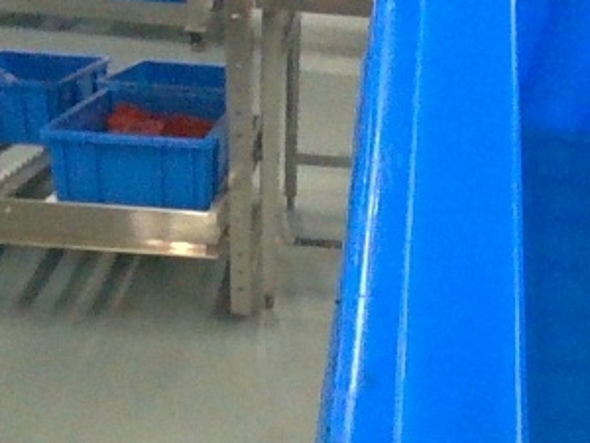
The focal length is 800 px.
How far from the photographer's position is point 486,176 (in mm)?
104

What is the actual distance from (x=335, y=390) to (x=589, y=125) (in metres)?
0.249

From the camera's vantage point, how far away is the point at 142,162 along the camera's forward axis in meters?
1.653

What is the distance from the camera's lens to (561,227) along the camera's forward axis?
29.4cm

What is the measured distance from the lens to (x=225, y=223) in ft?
5.790

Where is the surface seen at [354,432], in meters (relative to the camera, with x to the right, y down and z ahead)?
(0.007, 0.024, 0.090)

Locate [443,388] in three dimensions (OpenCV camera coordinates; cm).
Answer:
(1.7, 1.9, 8.7)

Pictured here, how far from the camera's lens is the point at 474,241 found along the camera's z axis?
98mm

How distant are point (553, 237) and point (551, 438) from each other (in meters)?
0.076

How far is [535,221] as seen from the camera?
298 mm

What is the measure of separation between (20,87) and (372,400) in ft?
7.021

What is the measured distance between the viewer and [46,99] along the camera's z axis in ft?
6.900

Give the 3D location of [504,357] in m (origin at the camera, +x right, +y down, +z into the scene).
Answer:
(0.024, 0.016, 0.089)

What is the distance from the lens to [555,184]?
1.000 ft

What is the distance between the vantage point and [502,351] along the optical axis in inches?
3.52
